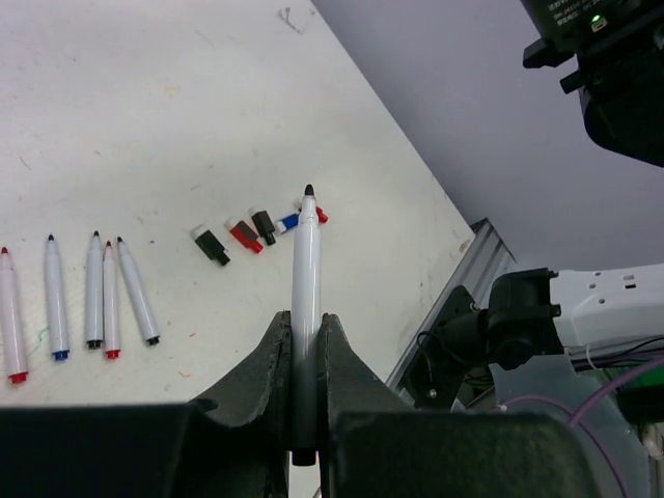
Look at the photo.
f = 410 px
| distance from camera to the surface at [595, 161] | 59 cm |
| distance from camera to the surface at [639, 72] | 21 cm |
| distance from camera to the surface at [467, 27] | 59 cm |
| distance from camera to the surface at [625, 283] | 36 cm |
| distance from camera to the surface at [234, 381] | 8 cm |
